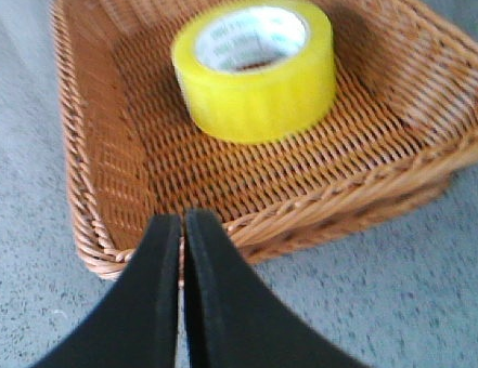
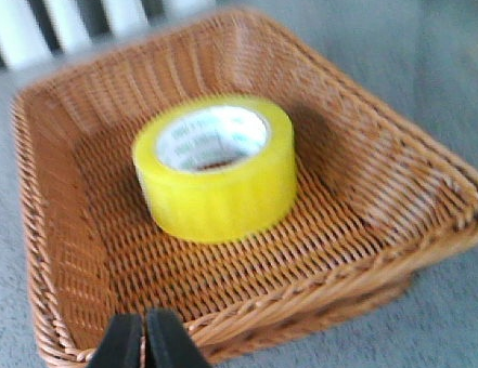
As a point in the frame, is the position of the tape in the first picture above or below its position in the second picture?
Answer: Above
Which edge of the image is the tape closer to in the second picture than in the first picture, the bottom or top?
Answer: Bottom
